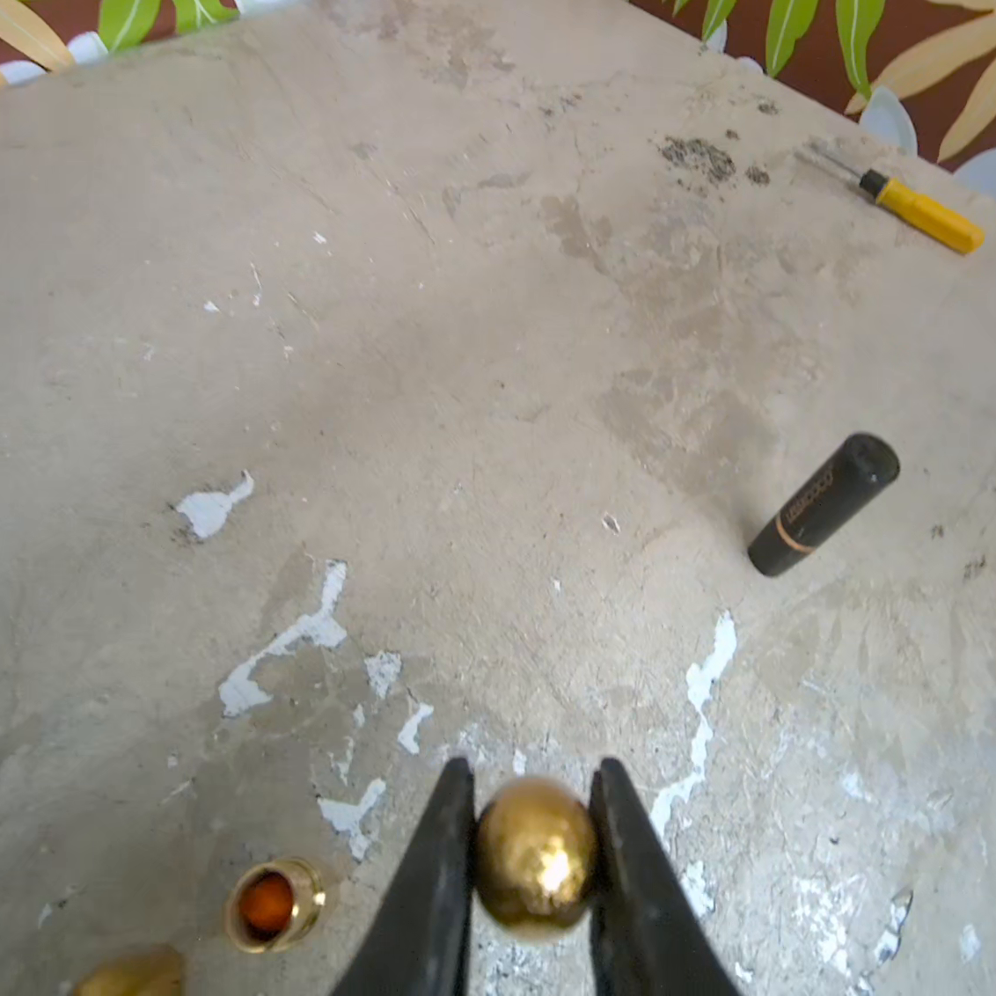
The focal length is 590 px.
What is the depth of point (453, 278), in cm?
33.6
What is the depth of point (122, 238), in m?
0.318
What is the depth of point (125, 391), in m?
0.270
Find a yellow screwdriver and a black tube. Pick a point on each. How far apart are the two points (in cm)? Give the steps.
Yellow screwdriver: at (917, 209), depth ≈ 41.5 cm
Black tube: at (864, 465), depth ≈ 20.1 cm
Difference across the image ≈ 22.7 cm
Depth difference = 41.5 - 20.1 = 21.4 cm
Distance = √(difference across the image² + depth difference²) = √(22.7² + 21.4²) = 31.2 cm
